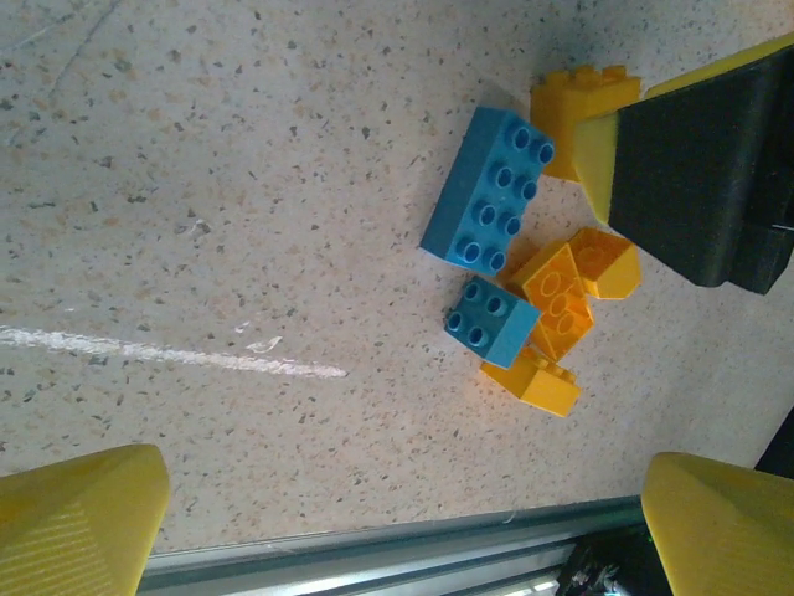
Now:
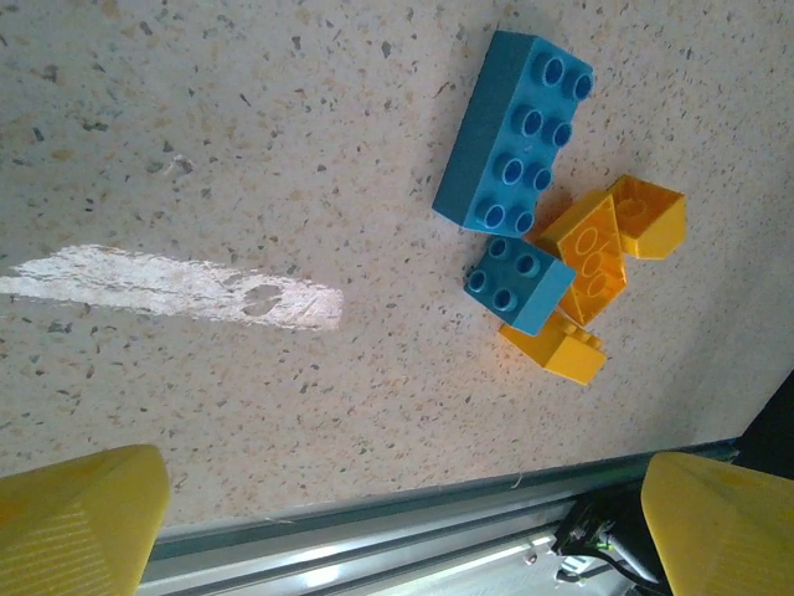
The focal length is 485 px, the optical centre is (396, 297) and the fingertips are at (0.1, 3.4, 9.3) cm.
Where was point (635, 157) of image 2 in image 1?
[593, 211]
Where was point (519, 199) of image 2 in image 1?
[493, 241]
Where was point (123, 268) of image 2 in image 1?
[151, 311]
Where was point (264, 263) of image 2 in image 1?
[267, 307]
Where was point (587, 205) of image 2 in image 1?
[548, 252]
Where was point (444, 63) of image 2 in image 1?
[415, 141]
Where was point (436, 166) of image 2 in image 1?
[414, 223]
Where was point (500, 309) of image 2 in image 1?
[474, 345]
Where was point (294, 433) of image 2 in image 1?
[294, 462]
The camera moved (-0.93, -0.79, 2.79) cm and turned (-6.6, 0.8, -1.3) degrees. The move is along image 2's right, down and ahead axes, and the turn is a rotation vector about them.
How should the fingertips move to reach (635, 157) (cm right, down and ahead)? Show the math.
In image 1: (593, 211)
Lens distortion: small
Corrected for the turn = (593, 211) rotated by (6.6, -0.8, 1.3) degrees = (593, 157)
Shift in x = 593 − 635 = -42 px
Pixels from centre = 593 − 396 = 197 px
Depth = (focal length × move right − pixels from centre × move ahead) ÷ shift = (485 × (-0.93) − 197 × 2.79) ÷ (-42) = (-451.05 − 549.63) ÷ (-42) = -1000.68 ÷ (-42) = 23.8 cm
Right of the camera ≈ 11.9 cm
Down from the camera ≈ -7.0 cm
From the fingertips = (right, down, depth) − fingertips = (11.9, -7.0, 23.8) − (0.1, 3.4, 9.3) = (11.8, -10.4, 14.5) cm
Is that point where the fingertips would close? no
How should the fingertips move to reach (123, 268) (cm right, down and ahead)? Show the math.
In image 1: (151, 311)
Lens distortion: small
Corrected for the turn = (151, 311) rotated by (6.6, -0.8, 1.3) degrees = (142, 249)
Shift in x = 142 − 123 = 19 px
Pixels from centre = 142 − 396 = -254 px
Depth = (focal length × move right − pixels from centre × move ahead) ÷ shift = (485 × (-0.93) − (-254) × 2.79) ÷ 19 = (-451.05 − (-708.66)) ÷ 19 = 257.61 ÷ 19 = 13.6 cm
Right of the camera = (x − centre x) × depth ÷ focal length = (123 − 396) × 13.6 ÷ 485 = -7.7 cm
Down from the camera = (y − centre y) × depth ÷ focal length = (268 − 297) × 13.6 ÷ 485 = -0.8 cm
From the fingertips = (right, down, depth) − fingertips = (-7.7, -0.8, 13.6) − (0.1, 3.4, 9.3) = (-7.8, -4.2, 4.3) cm
Is that point where the fingertips would close? no
